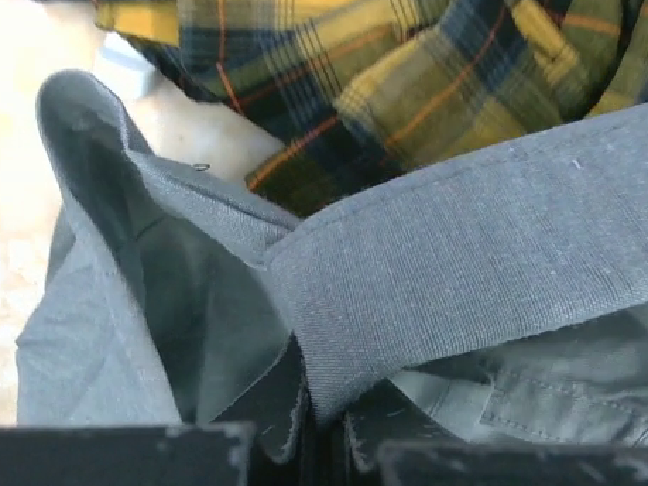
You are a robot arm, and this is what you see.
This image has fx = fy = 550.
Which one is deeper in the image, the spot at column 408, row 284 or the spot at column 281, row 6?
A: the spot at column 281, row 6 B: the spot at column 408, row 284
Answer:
A
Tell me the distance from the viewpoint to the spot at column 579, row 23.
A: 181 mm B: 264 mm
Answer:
B
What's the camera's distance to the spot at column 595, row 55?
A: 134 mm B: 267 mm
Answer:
B
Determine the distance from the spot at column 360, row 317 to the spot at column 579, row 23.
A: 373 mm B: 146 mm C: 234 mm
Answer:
C
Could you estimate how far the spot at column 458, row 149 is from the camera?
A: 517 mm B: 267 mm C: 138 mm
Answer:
B
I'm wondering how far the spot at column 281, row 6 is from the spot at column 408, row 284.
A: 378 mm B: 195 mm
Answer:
B
